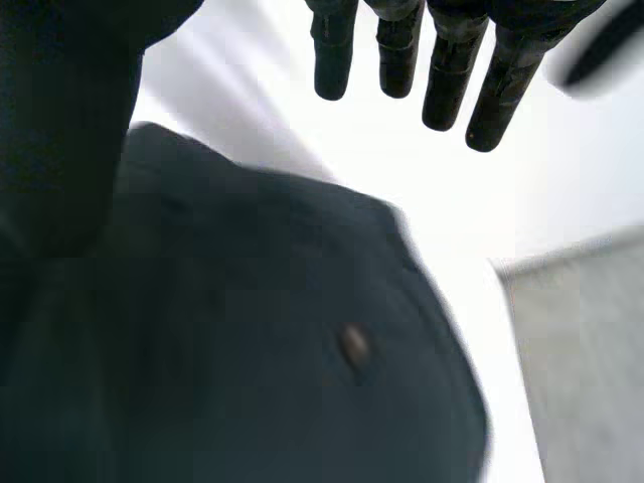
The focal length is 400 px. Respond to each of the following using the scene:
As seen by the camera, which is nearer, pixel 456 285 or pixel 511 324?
pixel 456 285

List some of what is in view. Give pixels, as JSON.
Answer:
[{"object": "shorts", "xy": [282, 342]}]

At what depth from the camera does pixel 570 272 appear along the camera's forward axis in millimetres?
806

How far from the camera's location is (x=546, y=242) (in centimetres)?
79.6

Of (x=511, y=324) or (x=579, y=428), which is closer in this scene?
(x=579, y=428)

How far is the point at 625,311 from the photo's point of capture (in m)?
0.693

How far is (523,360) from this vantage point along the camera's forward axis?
2.463ft

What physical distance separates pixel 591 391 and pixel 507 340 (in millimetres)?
149

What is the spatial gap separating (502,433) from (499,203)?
0.398 metres

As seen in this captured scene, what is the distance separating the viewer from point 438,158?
0.682 meters

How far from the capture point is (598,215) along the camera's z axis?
72.7 centimetres

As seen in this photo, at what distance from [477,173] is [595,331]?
1.164 feet

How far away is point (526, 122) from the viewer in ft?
2.012

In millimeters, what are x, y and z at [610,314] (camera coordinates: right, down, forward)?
(525, 137, 707)

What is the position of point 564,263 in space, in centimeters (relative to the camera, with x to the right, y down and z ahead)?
(51.7, 5.3, 82.9)

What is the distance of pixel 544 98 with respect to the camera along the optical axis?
578 millimetres

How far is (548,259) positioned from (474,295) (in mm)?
251
